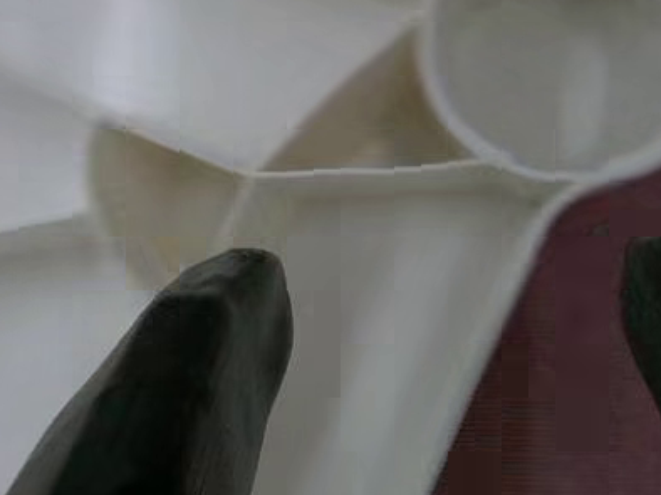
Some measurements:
Input: Range to the point at x=502, y=443 in cm? Number only.
Output: 14
Input: Report the depth value at the point at x=390, y=145. Report lengths in cm. Number only.
Output: 15
Input: Which is at less depth: the point at x=252, y=14 or the point at x=645, y=254?
Output: point at x=645, y=254
Input: what is distance between the point at x=645, y=254 and the point at x=502, y=443
Report lengths in cm. Number only.
Output: 6
Input: What's the distance from my viewpoint to the point at x=421, y=230 in cm? Number only.
Output: 14
Input: The point at x=319, y=180 is less than 8.6 centimeters from camera, true?
Output: no
Input: Looking at this photo, what's the depth of the point at x=358, y=328 in cm? Number only.
Output: 14
